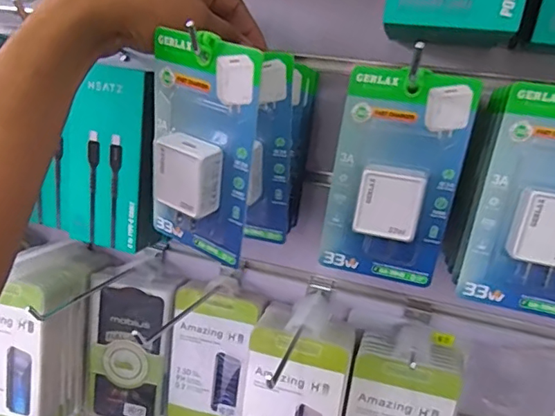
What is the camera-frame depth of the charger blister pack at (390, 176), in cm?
35.7
